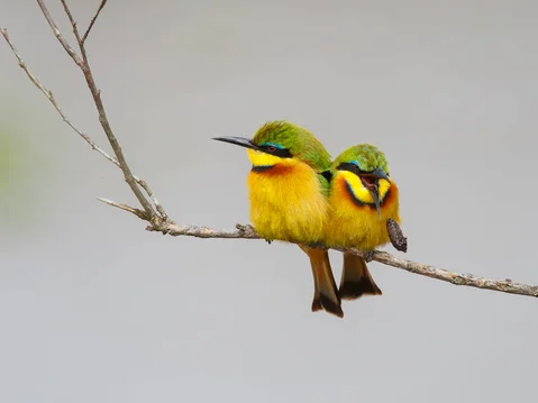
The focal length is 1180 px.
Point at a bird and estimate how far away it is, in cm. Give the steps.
Position in the image: (292, 197)
Opposite edges: (267, 122), (330, 313)
Span in the image = √((330 - 267)² + (313 - 122)²) = 201 px
Real span ≈ 11.8 cm
Distance from the camera = focal length · real span / span in the image = 1180 · 11.8 / 201 = 69.3 cm
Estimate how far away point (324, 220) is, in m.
0.696
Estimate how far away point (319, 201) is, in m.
0.693
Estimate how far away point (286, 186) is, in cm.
68.8
